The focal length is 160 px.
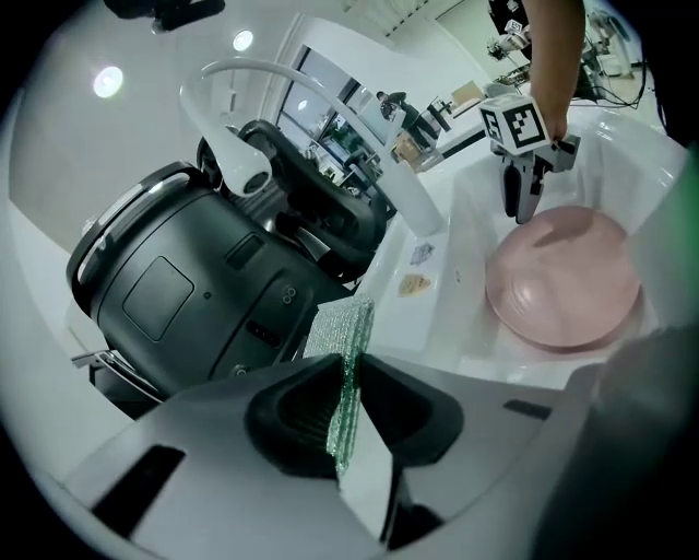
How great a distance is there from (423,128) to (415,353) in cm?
387.9

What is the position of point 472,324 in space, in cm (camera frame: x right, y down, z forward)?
(15.8, 6.2, 17.5)

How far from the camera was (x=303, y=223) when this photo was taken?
61.2cm

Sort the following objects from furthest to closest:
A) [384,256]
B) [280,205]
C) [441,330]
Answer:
1. [280,205]
2. [384,256]
3. [441,330]

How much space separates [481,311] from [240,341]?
0.445 m

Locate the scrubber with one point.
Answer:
[341, 328]

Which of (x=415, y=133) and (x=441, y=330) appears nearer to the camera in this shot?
(x=441, y=330)

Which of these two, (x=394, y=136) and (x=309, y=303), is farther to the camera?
(x=309, y=303)

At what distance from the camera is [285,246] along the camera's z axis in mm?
473

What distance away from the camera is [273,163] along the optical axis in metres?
0.457

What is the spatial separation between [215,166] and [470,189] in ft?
2.577

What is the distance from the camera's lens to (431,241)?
22.3 cm

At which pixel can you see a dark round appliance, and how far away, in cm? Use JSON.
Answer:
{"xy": [209, 283], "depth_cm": 29.6}

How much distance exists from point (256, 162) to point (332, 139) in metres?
5.807

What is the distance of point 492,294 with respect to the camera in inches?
8.38

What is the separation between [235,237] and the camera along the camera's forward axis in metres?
0.364

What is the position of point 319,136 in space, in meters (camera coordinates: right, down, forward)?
(-0.893, -4.366, 4.228)

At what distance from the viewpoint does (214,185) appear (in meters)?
0.461

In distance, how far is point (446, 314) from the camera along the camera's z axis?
0.162 meters
